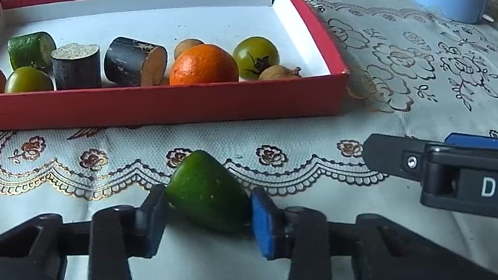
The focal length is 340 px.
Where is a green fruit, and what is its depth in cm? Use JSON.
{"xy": [201, 187], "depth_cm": 13.8}
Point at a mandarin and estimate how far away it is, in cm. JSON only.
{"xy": [203, 64], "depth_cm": 19.8}
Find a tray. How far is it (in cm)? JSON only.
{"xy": [221, 11], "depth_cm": 34.3}
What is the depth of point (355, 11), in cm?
38.5
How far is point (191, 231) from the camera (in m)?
0.156
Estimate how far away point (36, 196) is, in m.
0.166
